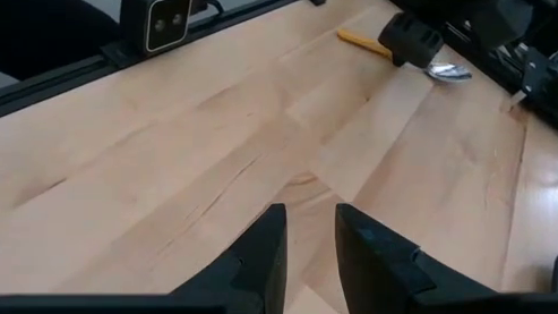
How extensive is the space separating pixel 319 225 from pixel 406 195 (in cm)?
10.1

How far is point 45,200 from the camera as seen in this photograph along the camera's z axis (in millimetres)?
196

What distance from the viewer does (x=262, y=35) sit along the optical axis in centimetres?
37.6

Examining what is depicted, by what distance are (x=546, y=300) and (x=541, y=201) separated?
1.489 ft

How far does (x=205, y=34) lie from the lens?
0.340 meters

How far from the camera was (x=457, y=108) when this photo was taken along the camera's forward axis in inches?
17.89

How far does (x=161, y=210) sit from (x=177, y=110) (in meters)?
0.084

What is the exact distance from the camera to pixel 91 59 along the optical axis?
0.266 metres

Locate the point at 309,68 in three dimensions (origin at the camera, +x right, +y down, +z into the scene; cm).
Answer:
(3.1, -9.1, 37.5)

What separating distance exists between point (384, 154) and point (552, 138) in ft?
1.126

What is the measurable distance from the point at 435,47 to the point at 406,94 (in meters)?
0.078

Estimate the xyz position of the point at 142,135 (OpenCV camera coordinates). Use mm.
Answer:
(-91, -14, 245)

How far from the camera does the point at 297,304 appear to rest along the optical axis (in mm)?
217

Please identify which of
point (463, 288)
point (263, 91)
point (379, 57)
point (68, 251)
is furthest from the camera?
point (379, 57)

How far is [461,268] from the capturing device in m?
0.291

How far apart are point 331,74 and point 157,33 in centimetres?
18.3

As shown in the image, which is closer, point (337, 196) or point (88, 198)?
point (88, 198)

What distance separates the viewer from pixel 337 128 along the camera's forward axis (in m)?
0.333

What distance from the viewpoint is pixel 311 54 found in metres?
0.394

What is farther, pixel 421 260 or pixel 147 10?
pixel 147 10

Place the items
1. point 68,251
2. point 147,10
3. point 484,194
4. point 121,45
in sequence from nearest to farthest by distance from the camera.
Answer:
1. point 68,251
2. point 147,10
3. point 121,45
4. point 484,194

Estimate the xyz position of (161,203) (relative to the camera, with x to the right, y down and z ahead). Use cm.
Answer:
(-7.1, 2.8, 22.1)
